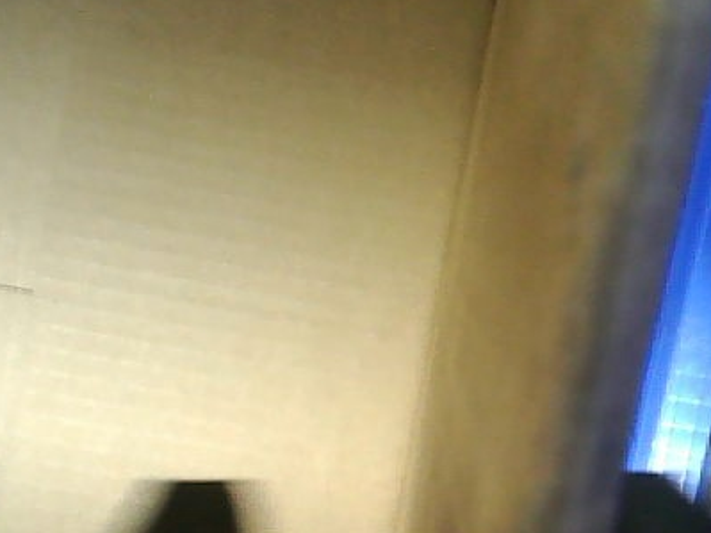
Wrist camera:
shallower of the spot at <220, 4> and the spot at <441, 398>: the spot at <441, 398>
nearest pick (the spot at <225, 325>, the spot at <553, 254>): the spot at <553, 254>
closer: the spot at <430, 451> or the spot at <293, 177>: the spot at <430, 451>
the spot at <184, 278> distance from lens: 28cm
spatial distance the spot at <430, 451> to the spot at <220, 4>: 18cm
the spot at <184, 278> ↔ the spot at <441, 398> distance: 14cm
